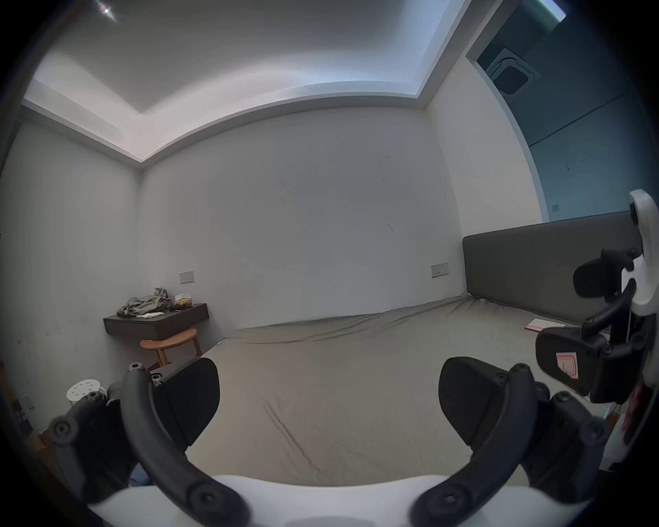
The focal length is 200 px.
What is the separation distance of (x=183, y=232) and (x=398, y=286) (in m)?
1.941

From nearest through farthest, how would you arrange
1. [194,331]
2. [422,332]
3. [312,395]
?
1. [312,395]
2. [422,332]
3. [194,331]

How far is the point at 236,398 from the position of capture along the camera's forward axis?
1.869 ft

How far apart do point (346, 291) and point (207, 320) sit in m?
1.239

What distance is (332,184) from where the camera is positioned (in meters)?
1.448

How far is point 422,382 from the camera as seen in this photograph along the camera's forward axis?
1.828 feet

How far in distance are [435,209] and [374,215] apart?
0.551 meters

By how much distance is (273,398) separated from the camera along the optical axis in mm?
582

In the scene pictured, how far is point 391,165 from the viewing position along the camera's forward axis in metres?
1.447

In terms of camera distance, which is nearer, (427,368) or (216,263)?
(427,368)

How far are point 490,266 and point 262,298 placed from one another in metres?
1.742

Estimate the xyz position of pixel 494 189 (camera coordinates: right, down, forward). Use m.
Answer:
(1.143, -0.521, 0.966)

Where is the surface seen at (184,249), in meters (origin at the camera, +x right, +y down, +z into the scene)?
(-1.322, -0.134, 1.453)

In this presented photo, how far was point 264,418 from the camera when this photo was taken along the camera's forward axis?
0.474 meters

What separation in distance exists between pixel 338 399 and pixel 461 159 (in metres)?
1.825

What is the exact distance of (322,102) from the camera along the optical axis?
1.341 m

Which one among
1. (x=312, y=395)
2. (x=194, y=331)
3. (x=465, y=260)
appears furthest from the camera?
(x=465, y=260)

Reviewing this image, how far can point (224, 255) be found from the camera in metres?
1.458

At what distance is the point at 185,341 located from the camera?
3.084 feet

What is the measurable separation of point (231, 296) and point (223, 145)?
1.390m

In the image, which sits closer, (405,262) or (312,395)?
(312,395)

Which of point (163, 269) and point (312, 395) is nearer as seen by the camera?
point (312, 395)

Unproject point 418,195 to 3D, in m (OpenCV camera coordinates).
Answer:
(0.738, -0.576, 1.450)
